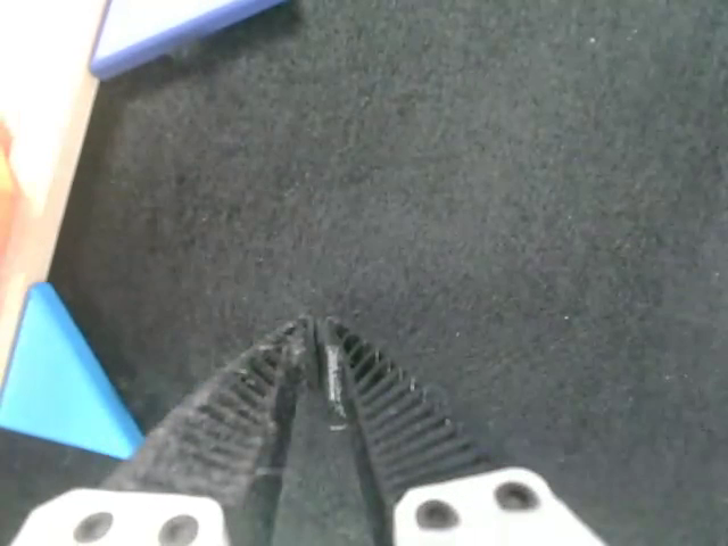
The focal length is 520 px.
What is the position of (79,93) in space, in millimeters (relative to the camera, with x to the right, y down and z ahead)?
(-63, -39, 117)

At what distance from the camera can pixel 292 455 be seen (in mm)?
136

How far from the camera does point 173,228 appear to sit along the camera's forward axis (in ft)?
0.422

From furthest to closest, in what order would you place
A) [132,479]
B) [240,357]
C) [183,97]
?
[183,97] > [240,357] > [132,479]

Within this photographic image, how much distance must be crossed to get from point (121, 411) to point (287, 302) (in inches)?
1.92

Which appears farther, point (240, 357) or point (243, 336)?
point (243, 336)

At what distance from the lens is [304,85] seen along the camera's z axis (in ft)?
0.416

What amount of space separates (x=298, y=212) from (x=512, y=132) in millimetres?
57

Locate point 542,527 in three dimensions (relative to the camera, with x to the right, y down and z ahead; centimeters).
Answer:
(2.5, 3.6, 7.1)

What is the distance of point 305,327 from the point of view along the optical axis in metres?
0.120

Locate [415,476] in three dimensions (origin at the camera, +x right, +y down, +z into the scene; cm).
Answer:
(0.9, 3.2, 8.0)

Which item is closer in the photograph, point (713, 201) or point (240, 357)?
point (240, 357)

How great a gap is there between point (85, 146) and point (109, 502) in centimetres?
8.7

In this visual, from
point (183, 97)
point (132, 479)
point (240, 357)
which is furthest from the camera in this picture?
point (183, 97)

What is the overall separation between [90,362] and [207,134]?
2.45 inches

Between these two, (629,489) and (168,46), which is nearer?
(168,46)

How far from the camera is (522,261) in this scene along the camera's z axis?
0.435ft

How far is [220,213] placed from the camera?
0.129m

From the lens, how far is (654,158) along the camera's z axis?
0.131m

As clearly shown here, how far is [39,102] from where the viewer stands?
117mm

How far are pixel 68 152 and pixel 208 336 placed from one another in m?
0.054

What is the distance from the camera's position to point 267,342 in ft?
0.368

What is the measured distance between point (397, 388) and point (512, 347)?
0.158ft
